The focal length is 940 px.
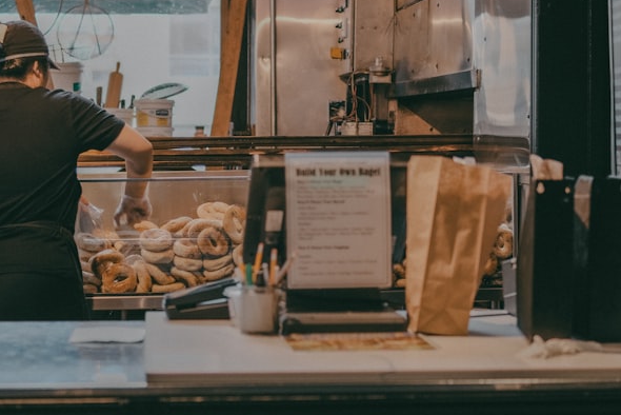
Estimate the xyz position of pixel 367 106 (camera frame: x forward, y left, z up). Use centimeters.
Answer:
(621, -37, 66)

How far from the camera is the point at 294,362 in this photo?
5.54ft

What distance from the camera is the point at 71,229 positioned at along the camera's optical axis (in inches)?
119

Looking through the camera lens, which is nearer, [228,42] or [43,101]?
[43,101]

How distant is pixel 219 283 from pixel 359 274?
39 cm

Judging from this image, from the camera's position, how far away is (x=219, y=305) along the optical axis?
7.00 ft

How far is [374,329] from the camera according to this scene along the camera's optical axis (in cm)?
196

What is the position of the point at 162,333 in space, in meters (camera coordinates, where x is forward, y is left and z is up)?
(1.95, 0.31, -0.26)

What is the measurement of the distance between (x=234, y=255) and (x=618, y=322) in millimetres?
1718

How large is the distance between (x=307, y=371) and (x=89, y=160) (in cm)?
237

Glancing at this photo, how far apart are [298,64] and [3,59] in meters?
3.59

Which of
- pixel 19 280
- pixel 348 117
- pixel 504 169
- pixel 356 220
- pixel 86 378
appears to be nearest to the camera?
pixel 86 378

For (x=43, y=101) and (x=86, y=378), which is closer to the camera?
(x=86, y=378)

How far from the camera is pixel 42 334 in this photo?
79.6 inches

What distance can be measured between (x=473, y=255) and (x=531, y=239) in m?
0.13

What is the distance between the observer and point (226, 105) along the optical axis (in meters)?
6.20

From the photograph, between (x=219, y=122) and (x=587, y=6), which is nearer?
(x=587, y=6)

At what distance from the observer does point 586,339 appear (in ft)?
6.34

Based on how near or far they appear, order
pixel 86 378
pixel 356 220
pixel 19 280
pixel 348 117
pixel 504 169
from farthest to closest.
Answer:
1. pixel 348 117
2. pixel 504 169
3. pixel 19 280
4. pixel 356 220
5. pixel 86 378

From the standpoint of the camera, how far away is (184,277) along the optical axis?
3.42 meters

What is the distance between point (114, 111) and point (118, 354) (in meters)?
3.69

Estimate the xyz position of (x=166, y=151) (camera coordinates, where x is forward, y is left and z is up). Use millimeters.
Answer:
(3518, 544, 213)

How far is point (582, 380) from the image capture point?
1.68m
